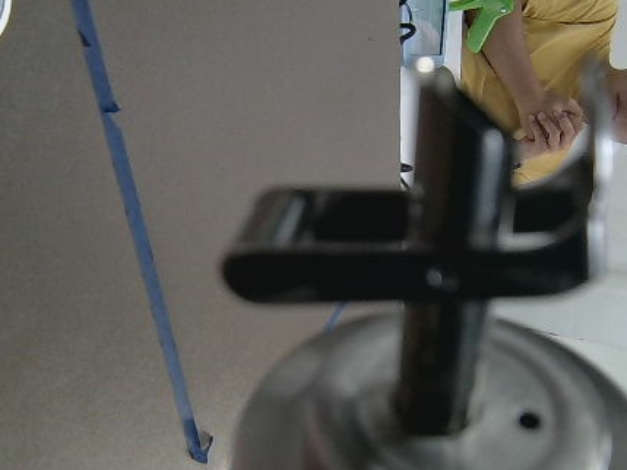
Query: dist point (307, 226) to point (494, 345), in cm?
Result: 4.9 cm
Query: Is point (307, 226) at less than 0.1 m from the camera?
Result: No
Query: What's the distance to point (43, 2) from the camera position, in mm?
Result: 261 mm
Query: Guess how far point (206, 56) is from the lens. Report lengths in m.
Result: 0.360 m
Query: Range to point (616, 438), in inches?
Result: 5.3 in
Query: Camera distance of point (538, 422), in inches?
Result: 5.2 in
